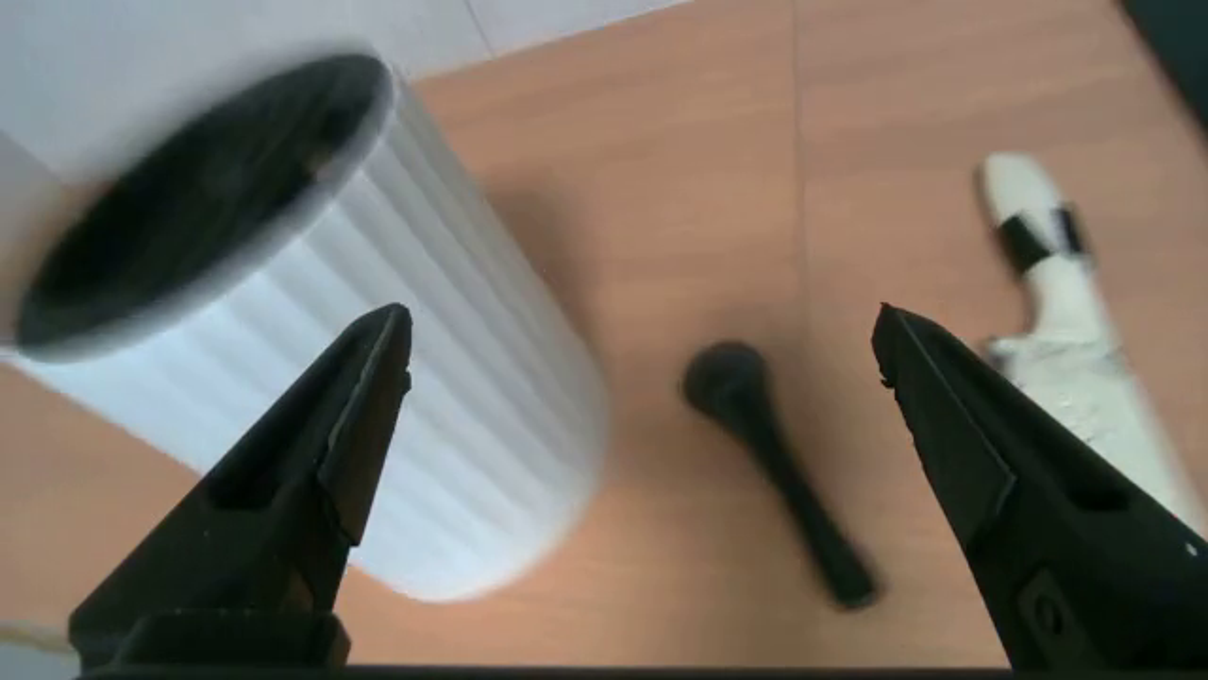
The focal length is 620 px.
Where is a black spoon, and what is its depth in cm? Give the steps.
Location: (778, 471)
Edges: (703, 350), (877, 587)
Size in pixels = √((877 − 703)² + (587 − 350)²) = 294 px
True size ≈ 13.8 cm
Depth = focal length × true size ÷ size in pixels = 620 × 13.8 ÷ 294 = 29.1 cm
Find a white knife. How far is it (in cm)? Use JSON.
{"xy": [1067, 331], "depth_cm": 27.2}
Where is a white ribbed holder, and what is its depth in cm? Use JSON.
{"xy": [284, 331], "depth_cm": 17.7}
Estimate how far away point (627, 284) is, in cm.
40.4
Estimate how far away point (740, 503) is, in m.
0.285
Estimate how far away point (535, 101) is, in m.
0.565
